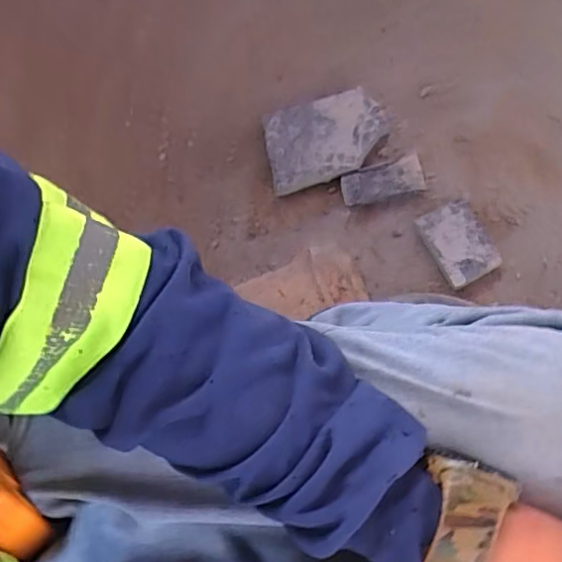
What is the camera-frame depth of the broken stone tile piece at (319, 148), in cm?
85.2
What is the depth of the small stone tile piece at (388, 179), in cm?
85.1
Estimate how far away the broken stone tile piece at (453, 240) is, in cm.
83.7
